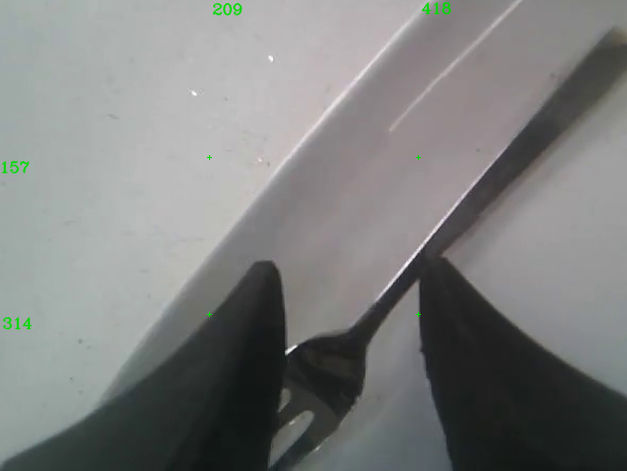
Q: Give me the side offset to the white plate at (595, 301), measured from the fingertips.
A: The lateral offset of the white plate at (595, 301) from the gripper fingertips is 0.071 m right.
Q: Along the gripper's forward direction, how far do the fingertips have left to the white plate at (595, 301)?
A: Depth-wise, along the approach, the white plate at (595, 301) lies in front of the fingers by 0.022 m.
